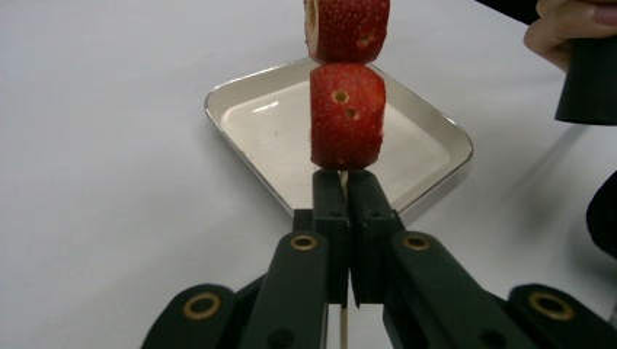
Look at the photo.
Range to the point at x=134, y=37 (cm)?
About 28.6 cm

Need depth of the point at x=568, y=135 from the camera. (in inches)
About 11.0 in

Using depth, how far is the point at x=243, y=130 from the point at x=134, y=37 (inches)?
About 6.3 in

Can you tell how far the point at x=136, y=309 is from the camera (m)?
About 0.142 m

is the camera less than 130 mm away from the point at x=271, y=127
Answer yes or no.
No

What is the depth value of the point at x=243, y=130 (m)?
About 0.224 m

